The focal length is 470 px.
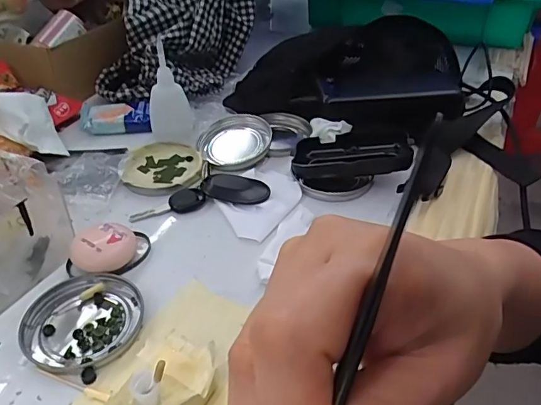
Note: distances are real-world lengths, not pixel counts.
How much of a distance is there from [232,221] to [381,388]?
0.296 meters

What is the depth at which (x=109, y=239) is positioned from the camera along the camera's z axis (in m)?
0.365

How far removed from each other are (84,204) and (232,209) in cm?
13.5

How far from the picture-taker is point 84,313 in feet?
1.111

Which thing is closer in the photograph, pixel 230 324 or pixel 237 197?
pixel 230 324

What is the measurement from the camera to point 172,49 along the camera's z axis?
56.4 centimetres

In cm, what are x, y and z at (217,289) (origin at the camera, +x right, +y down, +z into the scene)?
(-4.0, 6.6, 35.6)

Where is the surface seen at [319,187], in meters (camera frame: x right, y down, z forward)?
(0.048, -0.015, 0.459)

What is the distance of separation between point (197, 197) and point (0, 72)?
321 mm

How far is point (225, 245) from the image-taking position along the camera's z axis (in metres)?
0.390

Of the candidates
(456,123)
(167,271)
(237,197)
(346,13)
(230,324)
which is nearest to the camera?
(230,324)

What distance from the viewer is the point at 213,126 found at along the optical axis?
20.07 inches

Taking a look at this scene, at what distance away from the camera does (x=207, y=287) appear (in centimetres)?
35.7

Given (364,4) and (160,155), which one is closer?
(160,155)

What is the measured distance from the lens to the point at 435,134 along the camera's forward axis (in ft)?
1.603

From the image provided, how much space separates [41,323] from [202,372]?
5.56 inches

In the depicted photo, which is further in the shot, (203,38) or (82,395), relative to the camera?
(203,38)

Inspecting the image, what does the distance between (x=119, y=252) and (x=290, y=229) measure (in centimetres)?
13.6

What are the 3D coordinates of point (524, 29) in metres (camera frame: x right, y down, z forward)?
(0.387, -0.263, 0.720)

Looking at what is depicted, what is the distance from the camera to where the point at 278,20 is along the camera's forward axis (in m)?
1.026

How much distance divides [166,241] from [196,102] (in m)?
0.238

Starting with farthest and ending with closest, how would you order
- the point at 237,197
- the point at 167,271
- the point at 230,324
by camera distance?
the point at 237,197 → the point at 167,271 → the point at 230,324

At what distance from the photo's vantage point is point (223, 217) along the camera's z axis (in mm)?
415
